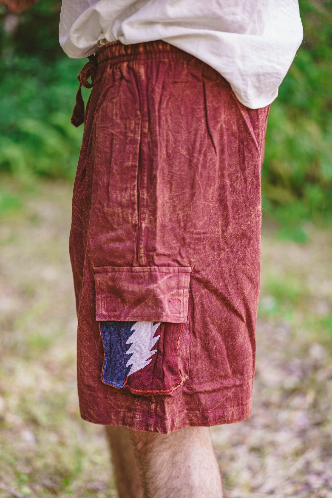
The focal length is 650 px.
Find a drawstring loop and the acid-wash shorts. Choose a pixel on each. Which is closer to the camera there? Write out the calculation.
Drawstring loop: pixel (84, 82), depth ≈ 95.0 cm
Acid-wash shorts: pixel (165, 241), depth ≈ 83.7 cm
Depths: 83.7 < 95.0
Answer: acid-wash shorts
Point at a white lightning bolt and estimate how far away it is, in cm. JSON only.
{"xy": [141, 345], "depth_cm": 83.8}
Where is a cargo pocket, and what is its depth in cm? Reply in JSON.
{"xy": [143, 327], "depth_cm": 83.9}
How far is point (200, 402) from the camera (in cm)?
87.2
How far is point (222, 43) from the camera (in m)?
0.81
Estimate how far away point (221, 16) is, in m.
0.81
